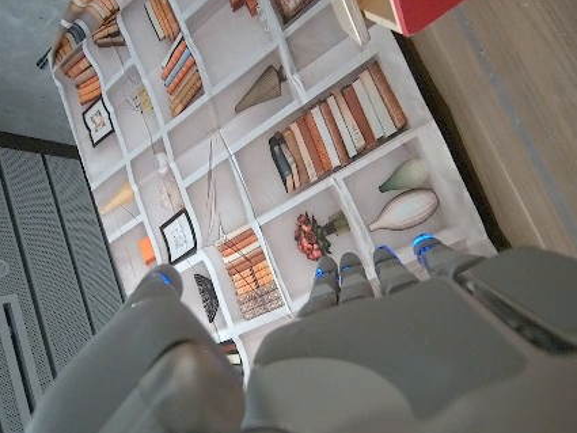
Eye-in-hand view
**Depth of the point at (x=568, y=228) from the viewer?
A. 15.3 cm
B. 31.7 cm
C. 65.6 cm**
B

**Depth of the point at (x=84, y=234) from the viewer?
A. 271.4 cm
B. 150.6 cm
C. 83.6 cm**
B

**Depth of the point at (x=12, y=196) from the viewer?
A. 182.7 cm
B. 129.2 cm**
B

**Depth of the point at (x=255, y=232) from the viewer?
A. 66.1 cm
B. 32.7 cm**
A

**Depth of the point at (x=386, y=14) from the viewer?
A. 41.7 cm
B. 148.9 cm
C. 78.8 cm
D. 22.1 cm**
D

**Depth of the point at (x=532, y=147) from the viewer?
A. 18.4 cm
B. 31.5 cm**
B

**Tell me how far into the scene the point at (x=303, y=196) sits, measured from the camera.
A. 37.0 cm
B. 62.0 cm
C. 173.9 cm
D. 103.8 cm**
B

